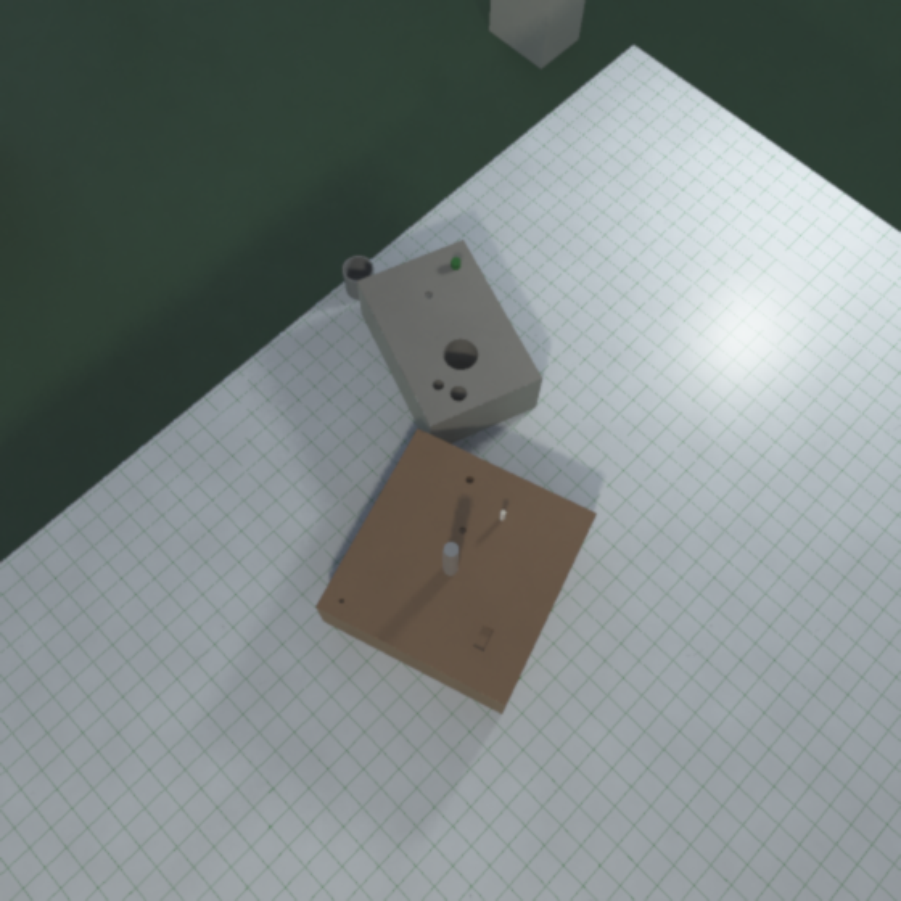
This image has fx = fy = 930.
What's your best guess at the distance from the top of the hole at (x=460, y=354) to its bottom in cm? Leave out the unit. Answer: 5
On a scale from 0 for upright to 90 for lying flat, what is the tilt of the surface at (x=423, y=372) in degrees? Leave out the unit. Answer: 90
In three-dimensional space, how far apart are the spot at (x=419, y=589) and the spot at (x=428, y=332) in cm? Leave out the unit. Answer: 28
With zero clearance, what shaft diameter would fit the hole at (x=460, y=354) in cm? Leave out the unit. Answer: 4
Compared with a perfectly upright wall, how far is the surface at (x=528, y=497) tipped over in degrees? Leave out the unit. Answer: 90
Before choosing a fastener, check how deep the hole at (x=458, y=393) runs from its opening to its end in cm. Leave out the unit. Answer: 3
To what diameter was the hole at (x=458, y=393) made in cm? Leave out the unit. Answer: 2
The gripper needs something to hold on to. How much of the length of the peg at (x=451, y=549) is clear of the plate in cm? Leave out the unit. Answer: 7
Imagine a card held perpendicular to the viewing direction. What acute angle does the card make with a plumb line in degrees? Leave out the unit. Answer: 67
